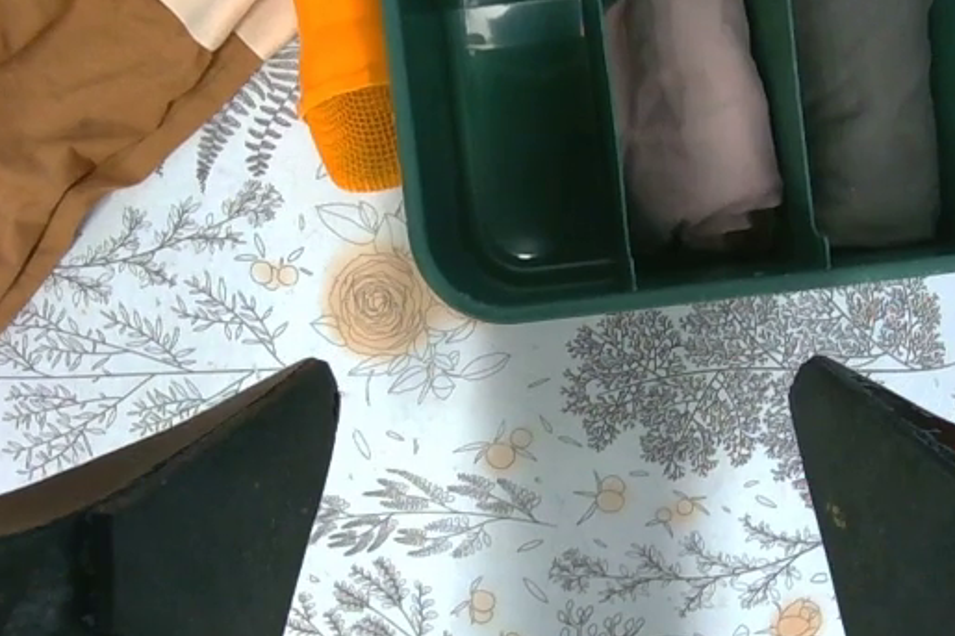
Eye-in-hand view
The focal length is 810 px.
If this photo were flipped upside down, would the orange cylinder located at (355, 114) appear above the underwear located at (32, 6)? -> yes
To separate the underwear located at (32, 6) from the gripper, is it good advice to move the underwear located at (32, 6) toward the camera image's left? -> yes
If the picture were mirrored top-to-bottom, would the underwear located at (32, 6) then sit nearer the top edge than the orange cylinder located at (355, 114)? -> no
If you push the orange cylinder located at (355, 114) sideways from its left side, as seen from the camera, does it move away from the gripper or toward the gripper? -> toward the gripper
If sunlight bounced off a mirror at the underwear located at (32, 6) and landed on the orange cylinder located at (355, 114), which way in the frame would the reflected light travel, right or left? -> right
